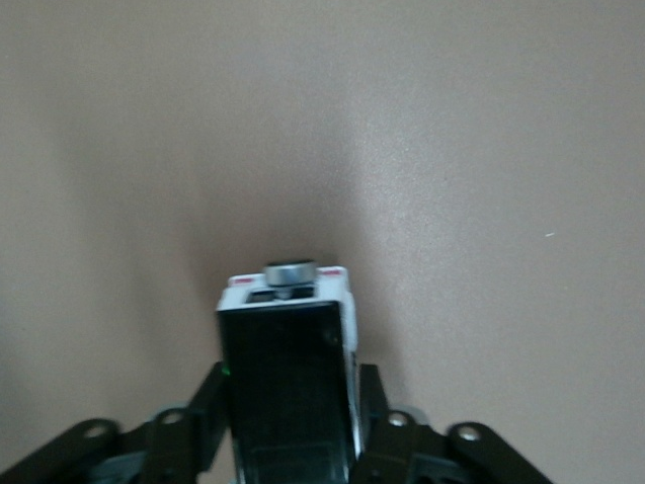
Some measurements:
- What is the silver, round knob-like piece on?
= The white end of the boxy object
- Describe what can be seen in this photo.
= Two black gripper fingers come in from the bottom edge, on either side of a boxy object with a glossy black face, white edges and a silver knob-like piece on its end. Behind it is a plain greyish-beige surface with soft shadows and a small pale mark at the right. The picture is slightly blurry.
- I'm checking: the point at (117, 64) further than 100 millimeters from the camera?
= yes
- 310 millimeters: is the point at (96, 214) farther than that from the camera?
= no
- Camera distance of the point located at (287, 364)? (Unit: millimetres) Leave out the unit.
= 131
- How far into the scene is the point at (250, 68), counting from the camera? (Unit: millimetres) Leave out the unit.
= 174
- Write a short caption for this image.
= Black-and-white boxy object between gripper fingers
